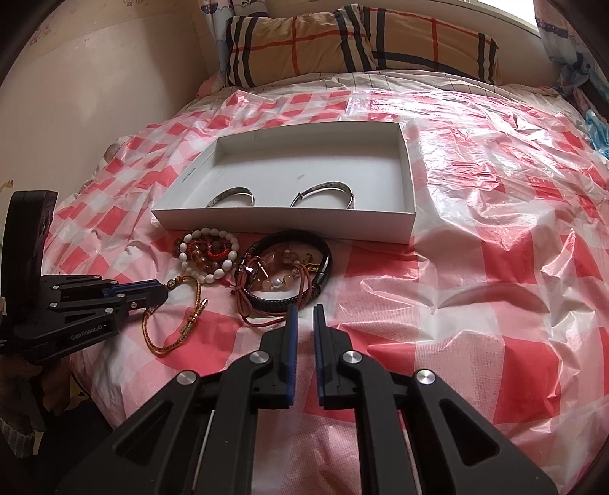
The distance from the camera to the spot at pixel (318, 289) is 6.4 inches.
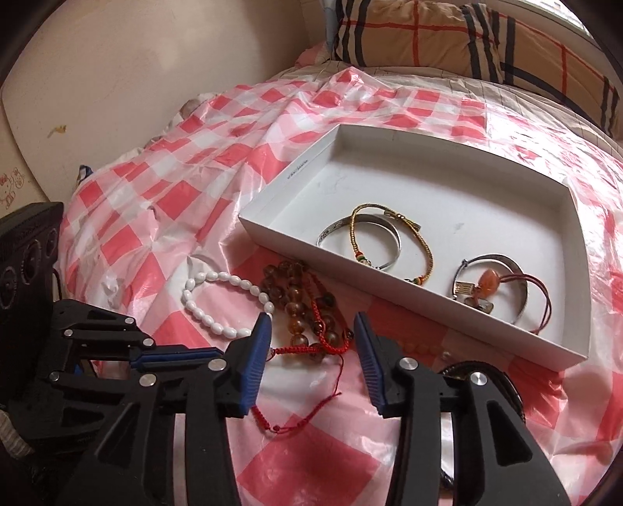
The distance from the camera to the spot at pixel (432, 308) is 5.1 inches.
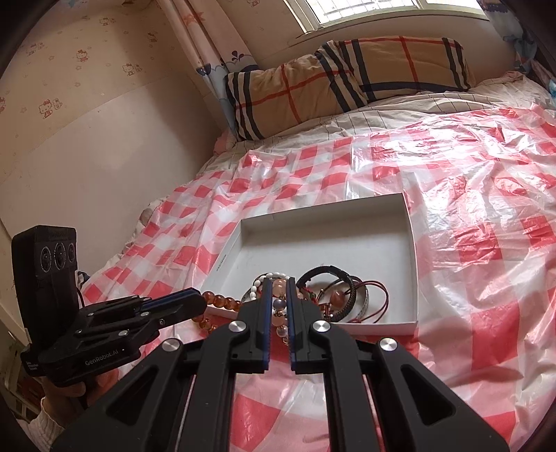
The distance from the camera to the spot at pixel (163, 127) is 36.2 inches.
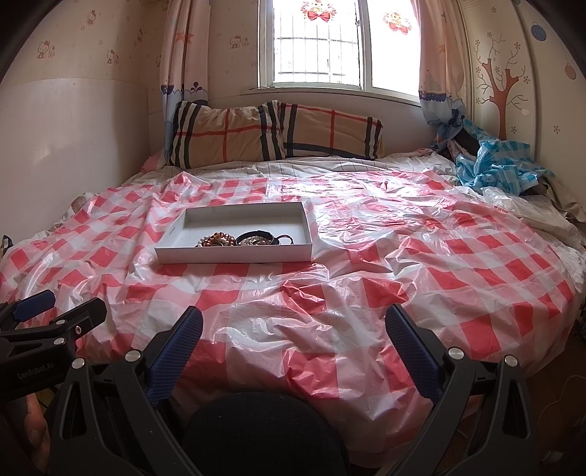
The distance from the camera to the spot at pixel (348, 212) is 20.2 inches.
